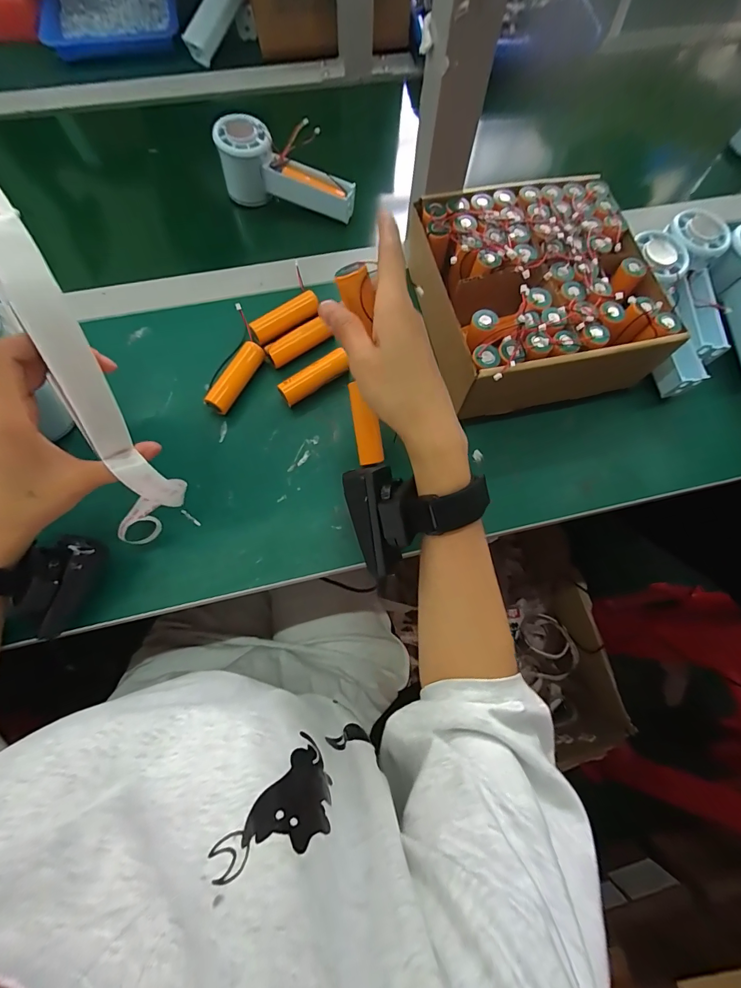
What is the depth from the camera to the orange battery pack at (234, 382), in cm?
35.9
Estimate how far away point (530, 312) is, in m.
0.320
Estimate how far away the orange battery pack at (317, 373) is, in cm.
36.1
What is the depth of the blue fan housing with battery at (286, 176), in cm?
43.0
